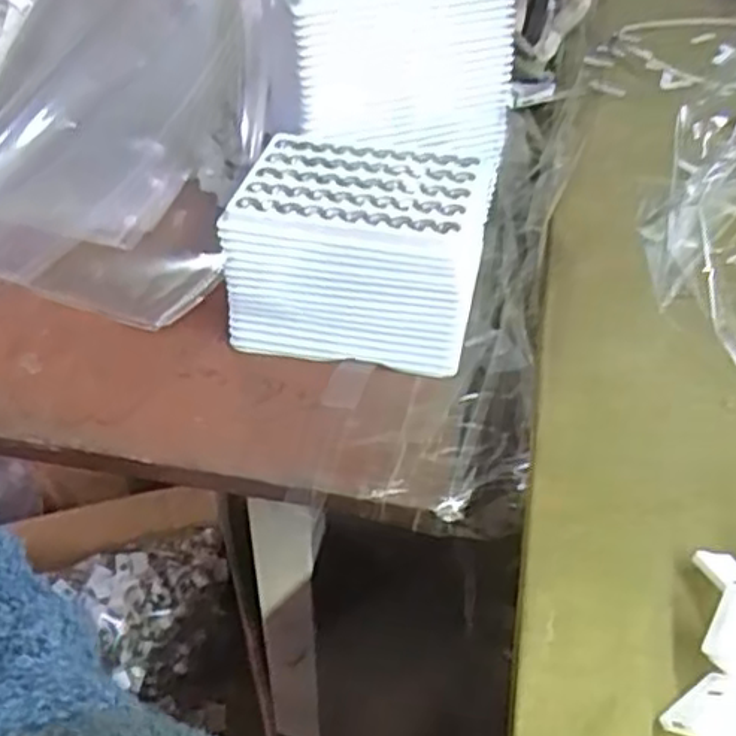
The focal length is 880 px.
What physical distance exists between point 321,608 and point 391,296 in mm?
249

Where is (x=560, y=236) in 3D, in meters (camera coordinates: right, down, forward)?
(0.108, -0.074, 0.496)

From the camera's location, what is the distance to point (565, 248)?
488 millimetres

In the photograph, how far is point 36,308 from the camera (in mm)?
517

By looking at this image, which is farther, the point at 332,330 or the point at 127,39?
the point at 127,39

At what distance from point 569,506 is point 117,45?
2.053 feet

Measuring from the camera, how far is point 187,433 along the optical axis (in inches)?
17.50

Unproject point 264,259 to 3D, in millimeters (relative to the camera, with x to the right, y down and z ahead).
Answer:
(-53, -56, 450)

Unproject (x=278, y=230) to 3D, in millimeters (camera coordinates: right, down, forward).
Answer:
(-45, -69, 438)

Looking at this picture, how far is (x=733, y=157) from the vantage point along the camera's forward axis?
295mm

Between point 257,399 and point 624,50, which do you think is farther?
point 624,50

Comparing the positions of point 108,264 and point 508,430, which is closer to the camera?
point 508,430

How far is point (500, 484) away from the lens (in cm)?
41.6

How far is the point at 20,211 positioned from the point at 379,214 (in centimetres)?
30.3

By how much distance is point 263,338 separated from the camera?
48.4cm

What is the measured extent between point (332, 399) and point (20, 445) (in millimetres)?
162

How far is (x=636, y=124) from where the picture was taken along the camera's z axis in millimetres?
572

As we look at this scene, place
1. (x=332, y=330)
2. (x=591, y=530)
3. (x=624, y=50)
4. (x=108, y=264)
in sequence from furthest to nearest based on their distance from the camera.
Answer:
(x=624, y=50) → (x=108, y=264) → (x=332, y=330) → (x=591, y=530)

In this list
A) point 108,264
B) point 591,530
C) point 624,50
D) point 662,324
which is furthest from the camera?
point 624,50

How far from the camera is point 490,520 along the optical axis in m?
0.41

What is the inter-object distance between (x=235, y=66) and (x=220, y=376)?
10.68 inches

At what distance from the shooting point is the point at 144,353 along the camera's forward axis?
19.19 inches

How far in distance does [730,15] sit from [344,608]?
21.59 inches
